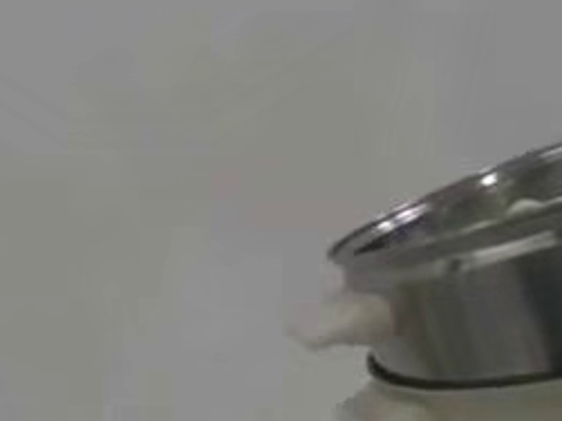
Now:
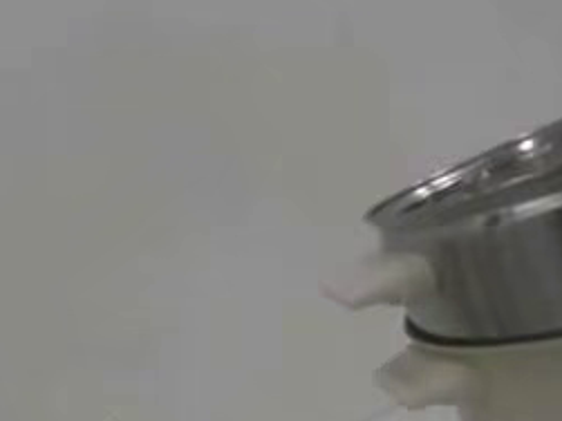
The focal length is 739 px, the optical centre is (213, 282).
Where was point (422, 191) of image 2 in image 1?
[385, 225]
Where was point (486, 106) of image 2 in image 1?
[456, 133]
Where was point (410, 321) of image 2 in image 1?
[373, 359]
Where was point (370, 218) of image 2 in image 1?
[333, 255]
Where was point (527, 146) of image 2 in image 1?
[489, 181]
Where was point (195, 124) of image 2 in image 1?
[167, 147]
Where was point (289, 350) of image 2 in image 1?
[259, 374]
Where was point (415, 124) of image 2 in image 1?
[385, 150]
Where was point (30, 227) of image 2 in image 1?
out of view
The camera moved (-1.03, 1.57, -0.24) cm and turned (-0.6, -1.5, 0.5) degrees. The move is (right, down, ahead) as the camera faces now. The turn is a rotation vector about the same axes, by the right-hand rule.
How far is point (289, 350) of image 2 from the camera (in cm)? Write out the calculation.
In image 1: (259, 374)
Lens distortion: small
Corrected for the turn = (259, 374) rotated by (0.6, 1.5, -0.5) degrees = (279, 366)
Shift in y = 366 − 350 = 16 px
Pixels from centre = 366 − 282 = 84 px
Depth = (focal length × move down − pixels from centre × move ahead) / shift = (739 × 1.57 − 84 × (-0.24)) / 16 = (1160.23 − (-20.16)) / 16 = 1180.39 / 16 = 73.8 cm
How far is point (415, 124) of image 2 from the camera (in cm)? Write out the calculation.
In image 1: (385, 150)
Lens distortion: small
Corrected for the turn = (385, 150) rotated by (0.6, 1.5, -0.5) degrees = (405, 140)
Shift in y = 140 − 124 = 16 px
Pixels from centre = 140 − 282 = -142 px
Depth = (focal length × move down − pixels from centre × move ahead) / shift = (739 × 1.57 − (-142) × (-0.24)) / 16 = (1160.23 − 34.08) / 16 = 1126.15 / 16 = 70.4 cm
